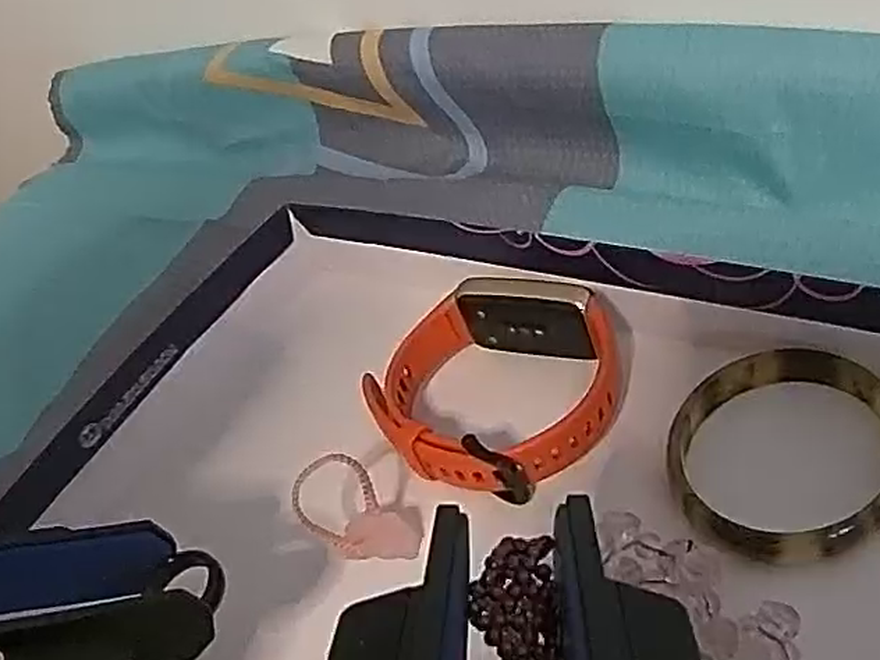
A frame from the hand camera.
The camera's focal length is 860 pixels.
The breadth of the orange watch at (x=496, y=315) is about 7 cm.
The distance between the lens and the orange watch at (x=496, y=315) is 25 cm.
